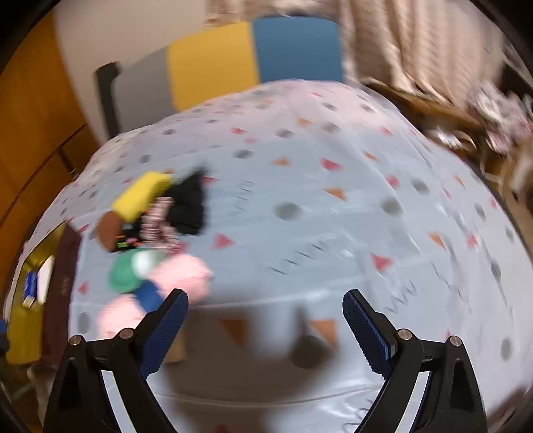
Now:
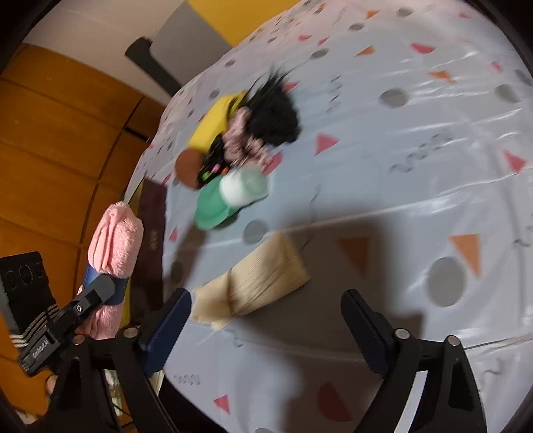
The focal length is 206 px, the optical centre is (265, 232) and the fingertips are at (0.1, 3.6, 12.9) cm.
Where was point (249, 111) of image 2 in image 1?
[172, 202]
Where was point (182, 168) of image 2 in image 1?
[104, 230]
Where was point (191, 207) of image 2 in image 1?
[104, 267]
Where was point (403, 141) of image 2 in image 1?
[284, 249]
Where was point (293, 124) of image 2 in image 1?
[202, 221]
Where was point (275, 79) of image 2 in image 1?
[200, 172]
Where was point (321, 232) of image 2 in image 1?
[206, 313]
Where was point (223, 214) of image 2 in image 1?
[134, 284]
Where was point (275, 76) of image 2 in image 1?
[200, 169]
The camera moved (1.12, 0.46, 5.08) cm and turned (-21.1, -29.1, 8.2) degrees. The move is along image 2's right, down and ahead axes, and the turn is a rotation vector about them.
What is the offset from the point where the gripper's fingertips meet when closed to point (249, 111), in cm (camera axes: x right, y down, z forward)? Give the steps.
In image 1: (172, 202)
Lens distortion: too large to triangulate
Depth by eye ≈ 18.2 cm
Right of the camera ≈ -1.6 cm
Down from the camera ≈ -12.3 cm
Offset = (right, down, depth) - fingertips = (-1.6, -12.3, 18.2) - (0.1, 3.6, 12.9) = (-1.7, -15.9, 5.3) cm
Would closing now pinch that exact spot? no
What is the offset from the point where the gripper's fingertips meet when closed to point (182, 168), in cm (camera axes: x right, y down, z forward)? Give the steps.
In image 1: (104, 230)
Lens distortion: too large to triangulate
Depth by eye ≈ 26.2 cm
Right of the camera ≈ -11.6 cm
Down from the camera ≈ -9.0 cm
Offset = (right, down, depth) - fingertips = (-11.6, -9.0, 26.2) - (0.1, 3.6, 12.9) = (-11.7, -12.6, 13.3) cm
Would closing now pinch that exact spot? no
